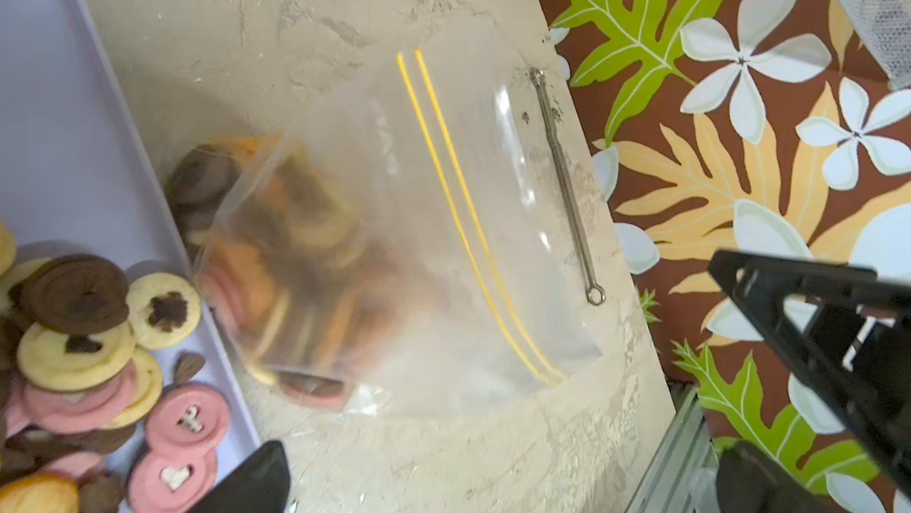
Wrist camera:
What's the camera depth reading for the tray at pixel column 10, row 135?
[A] 81 mm
[B] 176 mm

[B]

Tell me whether the tray is left or right of the end effector.
[A] left
[B] right

[A]

How far do I shift left or right to line up with the thin metal rod at pixel column 595, row 293?
[A] right: 94 mm
[B] left: 94 mm

[A]

I need the approach-axis distance from the fingertips to the thin metal rod at pixel column 595, row 293.
[A] 191 mm
[B] 67 mm
[C] 113 mm
[D] 322 mm

[D]

How far above or below the gripper's pointing line does the tray sit in the in-hand camera?
[A] up: 37 mm
[B] down: 37 mm

[A]

